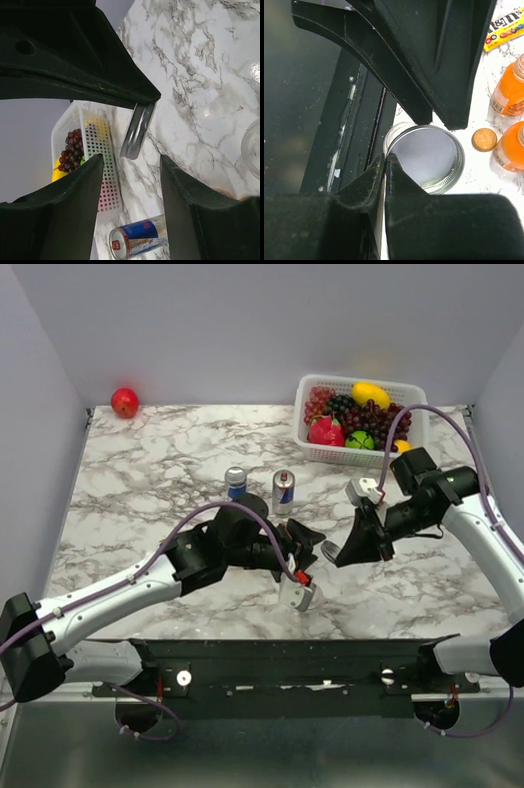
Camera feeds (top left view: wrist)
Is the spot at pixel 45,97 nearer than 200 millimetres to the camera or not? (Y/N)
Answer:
Y
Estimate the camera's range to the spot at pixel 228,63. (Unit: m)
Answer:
Approx. 0.344 metres
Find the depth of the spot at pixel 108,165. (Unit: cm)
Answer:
Approx. 57.4 centimetres
